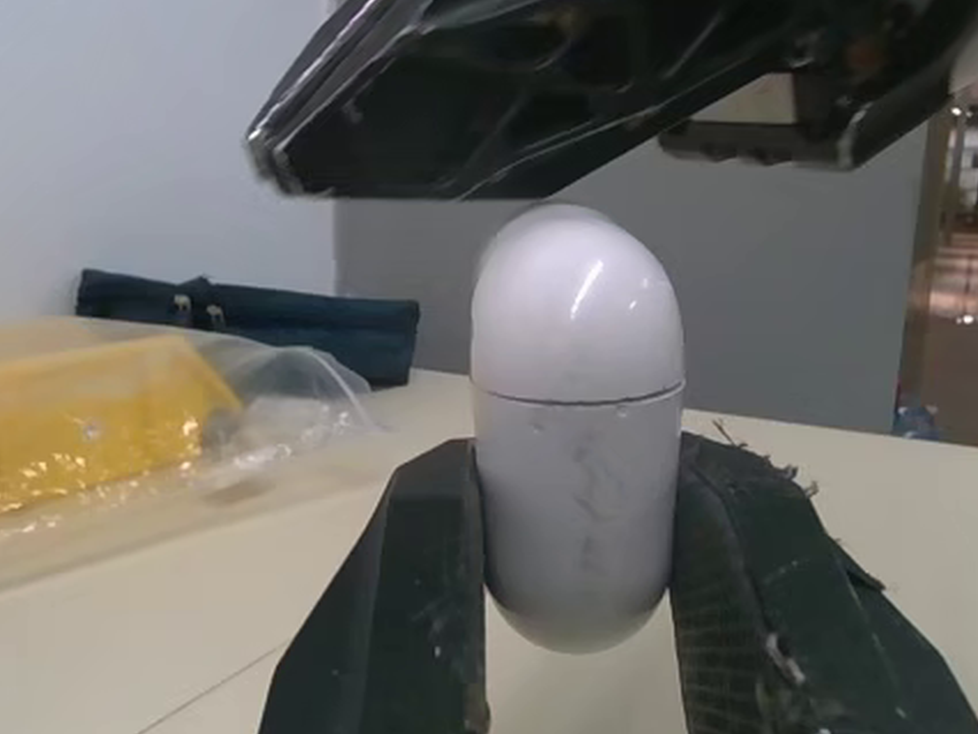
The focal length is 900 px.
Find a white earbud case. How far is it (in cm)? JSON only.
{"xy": [574, 422], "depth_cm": 8.0}
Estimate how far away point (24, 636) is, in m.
0.318
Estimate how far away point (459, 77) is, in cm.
9.2
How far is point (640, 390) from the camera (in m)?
0.081
